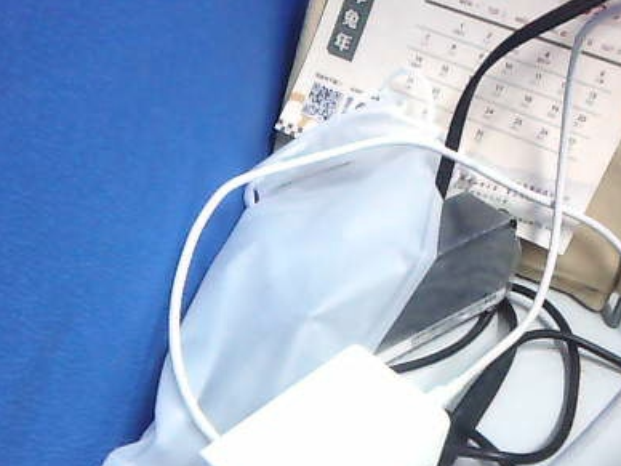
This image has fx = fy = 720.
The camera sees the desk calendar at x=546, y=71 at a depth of 0.331 m.
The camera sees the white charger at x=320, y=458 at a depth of 0.207 m.
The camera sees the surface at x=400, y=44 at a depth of 0.365 m.
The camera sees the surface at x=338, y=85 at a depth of 0.380 m.
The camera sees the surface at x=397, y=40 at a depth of 0.366 m.
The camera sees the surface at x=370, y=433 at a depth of 0.215 m.
